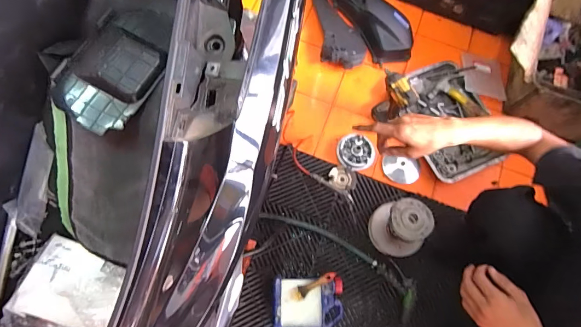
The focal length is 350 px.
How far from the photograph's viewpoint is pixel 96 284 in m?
0.479

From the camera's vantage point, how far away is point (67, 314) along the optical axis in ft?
1.507

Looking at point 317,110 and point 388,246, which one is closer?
point 388,246

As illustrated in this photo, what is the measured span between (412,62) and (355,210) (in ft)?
2.178

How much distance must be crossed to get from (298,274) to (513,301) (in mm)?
561

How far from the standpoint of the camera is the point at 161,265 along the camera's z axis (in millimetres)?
339

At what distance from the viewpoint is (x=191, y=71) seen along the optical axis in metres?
0.334

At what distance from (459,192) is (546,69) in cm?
50.8

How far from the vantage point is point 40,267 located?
19.08 inches

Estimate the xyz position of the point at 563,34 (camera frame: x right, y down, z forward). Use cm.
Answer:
(89.9, -42.4, 116.8)

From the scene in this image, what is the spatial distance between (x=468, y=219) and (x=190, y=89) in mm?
925

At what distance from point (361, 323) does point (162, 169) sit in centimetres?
86.6

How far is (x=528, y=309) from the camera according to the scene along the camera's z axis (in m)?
0.573

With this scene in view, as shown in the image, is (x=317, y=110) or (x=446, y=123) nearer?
(x=446, y=123)

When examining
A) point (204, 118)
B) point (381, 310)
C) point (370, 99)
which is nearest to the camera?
point (204, 118)

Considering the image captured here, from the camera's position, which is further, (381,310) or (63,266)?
(381,310)

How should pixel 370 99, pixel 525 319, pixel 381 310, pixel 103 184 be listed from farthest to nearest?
pixel 370 99, pixel 381 310, pixel 525 319, pixel 103 184

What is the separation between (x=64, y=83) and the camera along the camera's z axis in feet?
1.403

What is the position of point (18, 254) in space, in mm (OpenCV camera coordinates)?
(-405, 136, 528)

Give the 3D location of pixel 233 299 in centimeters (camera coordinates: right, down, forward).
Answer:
(-9.3, 22.3, 57.9)

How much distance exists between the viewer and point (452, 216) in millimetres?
1034

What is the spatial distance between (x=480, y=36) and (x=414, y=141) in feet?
2.972

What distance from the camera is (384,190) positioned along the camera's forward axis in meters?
1.102
